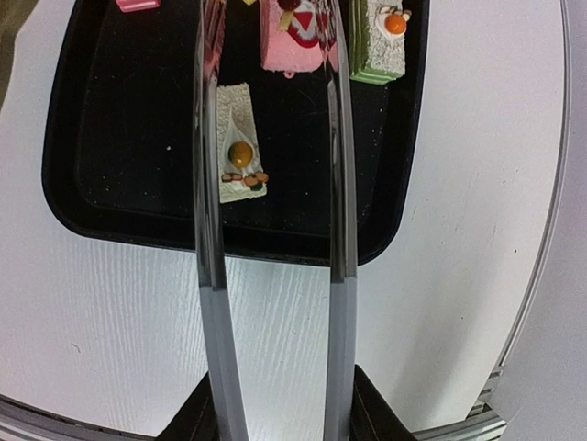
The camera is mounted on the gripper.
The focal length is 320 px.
[INFO] distance from fingertips to the black tray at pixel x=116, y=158: 17.4 cm
[INFO] distance from fingertips to the pink cake at pixel x=290, y=50: 16.1 cm
